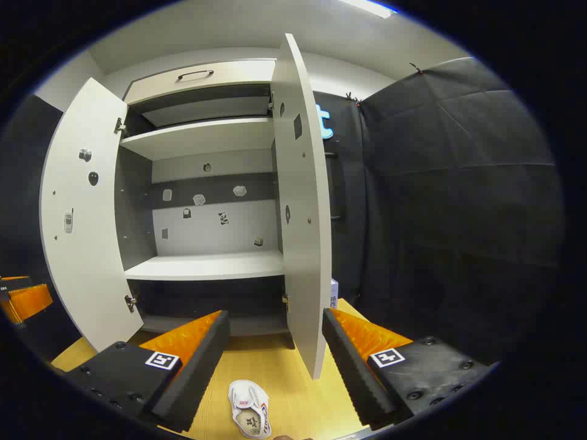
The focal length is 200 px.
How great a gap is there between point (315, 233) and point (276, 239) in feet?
1.691

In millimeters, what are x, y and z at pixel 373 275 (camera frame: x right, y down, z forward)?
(458, 344, 990)

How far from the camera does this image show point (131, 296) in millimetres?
365

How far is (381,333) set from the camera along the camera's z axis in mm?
89

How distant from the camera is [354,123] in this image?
1.055 m

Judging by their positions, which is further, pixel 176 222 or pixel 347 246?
pixel 347 246

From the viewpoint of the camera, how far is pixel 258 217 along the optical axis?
0.708 metres

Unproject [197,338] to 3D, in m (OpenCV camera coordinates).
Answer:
(-0.056, 0.082, 0.086)

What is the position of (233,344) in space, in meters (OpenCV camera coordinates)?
(-0.185, 0.465, 0.492)

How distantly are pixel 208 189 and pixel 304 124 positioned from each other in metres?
0.557

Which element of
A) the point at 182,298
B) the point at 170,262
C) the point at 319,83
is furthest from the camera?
the point at 319,83

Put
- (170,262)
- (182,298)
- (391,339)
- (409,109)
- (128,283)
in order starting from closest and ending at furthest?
(391,339)
(128,283)
(170,262)
(182,298)
(409,109)

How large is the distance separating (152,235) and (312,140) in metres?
0.707

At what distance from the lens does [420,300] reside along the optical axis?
675 millimetres

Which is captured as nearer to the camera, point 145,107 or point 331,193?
point 145,107

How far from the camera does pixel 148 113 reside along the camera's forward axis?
46.5cm

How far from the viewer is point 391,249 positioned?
0.893 metres

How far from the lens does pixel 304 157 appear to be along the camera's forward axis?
234 millimetres

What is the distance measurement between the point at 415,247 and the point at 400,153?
508 mm

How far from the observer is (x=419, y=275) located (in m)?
0.712

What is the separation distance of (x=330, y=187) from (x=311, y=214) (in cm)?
78.8

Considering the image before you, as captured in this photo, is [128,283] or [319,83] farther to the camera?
[319,83]

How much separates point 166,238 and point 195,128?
0.479 metres
